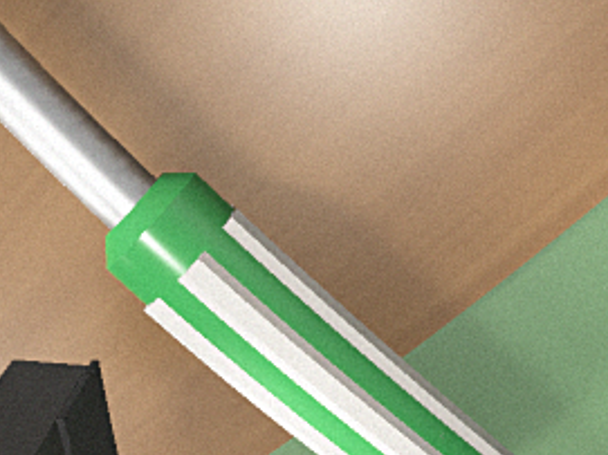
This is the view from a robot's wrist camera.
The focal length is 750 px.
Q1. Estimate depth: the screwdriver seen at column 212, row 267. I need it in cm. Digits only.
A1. 9.1

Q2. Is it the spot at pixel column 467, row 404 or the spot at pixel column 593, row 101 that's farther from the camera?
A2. spot at pixel column 467, row 404

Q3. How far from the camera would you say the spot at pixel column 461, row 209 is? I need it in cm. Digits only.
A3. 10.4

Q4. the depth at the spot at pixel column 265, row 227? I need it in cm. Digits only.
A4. 10.7

